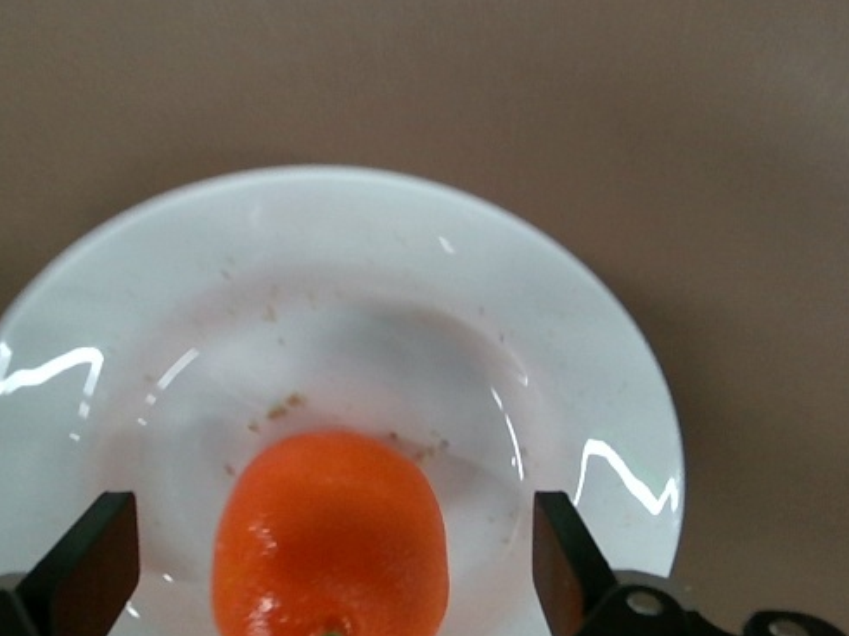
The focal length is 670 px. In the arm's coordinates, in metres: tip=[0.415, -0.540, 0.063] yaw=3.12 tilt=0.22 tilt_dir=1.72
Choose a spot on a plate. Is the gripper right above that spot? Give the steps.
Plate: pixel (256, 306)
Going straight down, the gripper lands at: (339, 442)
Error right in the picture: about -0.026 m
Error up in the picture: about 0.028 m
Picture right, in the arm's axes = (cos(yaw), sin(yaw)) = (cos(3.12), sin(3.12)) = (-1.000, 0.022)
Picture up, in the arm's axes = (-sin(yaw), cos(yaw)) = (-0.022, -1.000)
Move = error right * picture right + error up * picture up = -0.026 * (-1.000, 0.022) + 0.028 * (-0.022, -1.000) = (0.025, -0.029) m
Target = tip + move = (0.415, -0.540) + (0.025, -0.029) = (0.440, -0.569) m
Distance to move = sqrt(0.025^2 + (-0.029)^2) = 0.038 m
Lined up (within 0.02 m)? 0.038 >= 0.02, so no
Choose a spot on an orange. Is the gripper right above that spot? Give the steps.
Orange: pixel (329, 566)
Going straight down, the gripper lands at: (339, 442)
Error right in the picture: about -0.003 m
Error up in the picture: about -0.019 m
Picture right, in the arm's axes = (cos(yaw), sin(yaw)) = (cos(3.12), sin(3.12)) = (-1.000, 0.022)
Picture up, in the arm's axes = (-sin(yaw), cos(yaw)) = (-0.022, -1.000)
Move = error right * picture right + error up * picture up = -0.003 * (-1.000, 0.022) + (-0.019) * (-0.022, -1.000) = (0.003, 0.019) m
Target = tip + move = (0.415, -0.540) + (0.003, 0.019) = (0.418, -0.521) m
Distance to move = sqrt(0.003^2 + 0.019^2) = 0.019 m
Lined up (within 0.02 m)? 0.019 < 0.02, so yes
